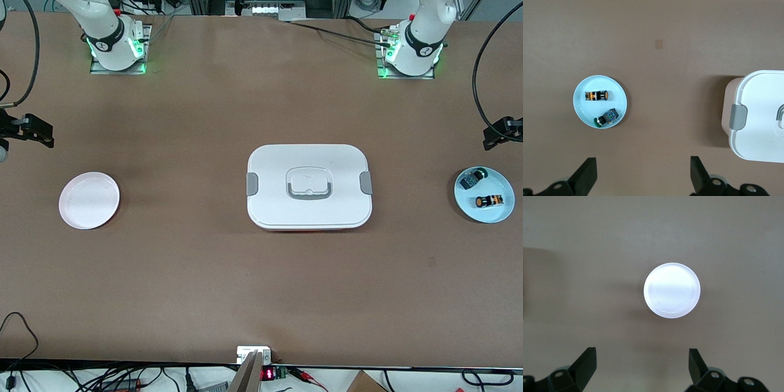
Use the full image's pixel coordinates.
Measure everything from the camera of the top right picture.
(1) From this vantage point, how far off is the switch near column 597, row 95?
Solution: 519 millimetres
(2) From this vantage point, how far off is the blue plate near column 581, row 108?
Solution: 563 millimetres
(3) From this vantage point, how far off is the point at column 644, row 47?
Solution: 526 millimetres
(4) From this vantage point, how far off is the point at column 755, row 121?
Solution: 393 millimetres
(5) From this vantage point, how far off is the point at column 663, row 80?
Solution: 540 millimetres
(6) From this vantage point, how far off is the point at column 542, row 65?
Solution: 550 millimetres
